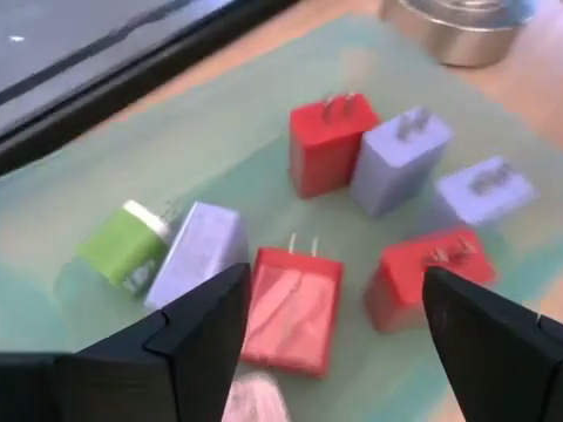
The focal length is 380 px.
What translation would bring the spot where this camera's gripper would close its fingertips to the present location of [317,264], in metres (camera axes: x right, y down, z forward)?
(0.003, 0.007, 0.085)

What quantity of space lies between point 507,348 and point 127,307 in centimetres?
19.5

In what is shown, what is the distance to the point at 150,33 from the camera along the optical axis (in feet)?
1.03

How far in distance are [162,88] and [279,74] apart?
0.306 ft

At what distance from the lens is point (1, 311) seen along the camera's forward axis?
21.2 cm

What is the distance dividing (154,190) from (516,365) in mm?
227

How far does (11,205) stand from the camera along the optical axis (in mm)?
243

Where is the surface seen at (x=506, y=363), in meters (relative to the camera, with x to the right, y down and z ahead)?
(0.041, 0.028, 0.066)

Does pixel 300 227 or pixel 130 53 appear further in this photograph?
pixel 130 53

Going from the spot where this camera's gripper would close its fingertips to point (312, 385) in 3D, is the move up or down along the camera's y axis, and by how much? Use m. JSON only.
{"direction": "down", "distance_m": 0.069}

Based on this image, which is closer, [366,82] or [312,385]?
[312,385]

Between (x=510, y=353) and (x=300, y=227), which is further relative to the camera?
(x=300, y=227)

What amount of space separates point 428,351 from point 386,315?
4.1cm

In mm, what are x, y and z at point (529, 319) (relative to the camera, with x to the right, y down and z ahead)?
(47, 21, 69)

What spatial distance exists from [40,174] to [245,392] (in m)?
0.20

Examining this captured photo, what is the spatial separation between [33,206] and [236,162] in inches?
5.09

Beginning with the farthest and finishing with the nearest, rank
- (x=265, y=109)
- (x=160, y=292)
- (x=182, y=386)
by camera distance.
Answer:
(x=265, y=109), (x=160, y=292), (x=182, y=386)

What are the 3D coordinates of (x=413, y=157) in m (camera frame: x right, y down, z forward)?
(0.069, -0.028, 0.196)

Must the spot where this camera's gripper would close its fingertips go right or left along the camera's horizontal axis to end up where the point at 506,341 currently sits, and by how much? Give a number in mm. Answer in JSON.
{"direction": "right", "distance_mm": 25}

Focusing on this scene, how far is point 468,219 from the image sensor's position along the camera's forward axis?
0.581ft

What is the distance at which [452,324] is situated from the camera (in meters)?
0.09

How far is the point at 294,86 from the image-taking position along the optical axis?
0.30 meters

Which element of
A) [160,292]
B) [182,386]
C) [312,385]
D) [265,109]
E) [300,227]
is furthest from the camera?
[265,109]

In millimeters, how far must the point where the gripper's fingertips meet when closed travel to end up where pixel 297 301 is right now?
79

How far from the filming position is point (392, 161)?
195mm

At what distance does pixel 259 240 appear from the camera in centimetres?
23.4

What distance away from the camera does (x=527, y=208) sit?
0.25 m
